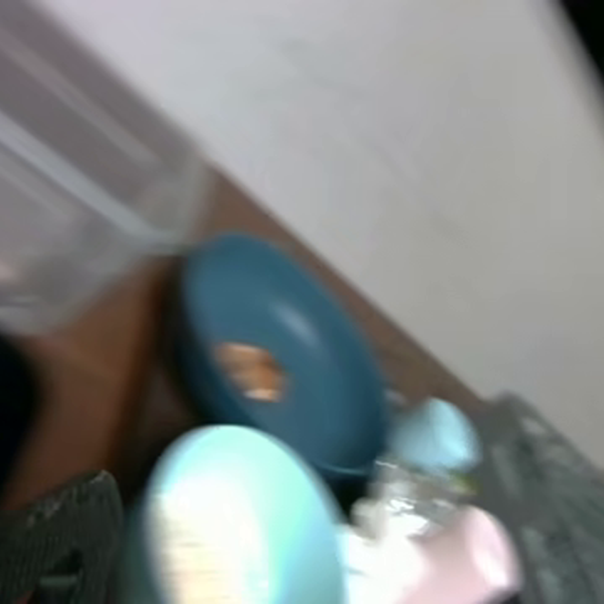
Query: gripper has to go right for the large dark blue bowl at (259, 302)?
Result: no
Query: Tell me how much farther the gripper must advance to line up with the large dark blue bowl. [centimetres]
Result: 33.0 centimeters
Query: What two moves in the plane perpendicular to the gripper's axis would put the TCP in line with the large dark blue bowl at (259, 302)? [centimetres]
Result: left: 9.9 centimeters, down: 12.4 centimeters
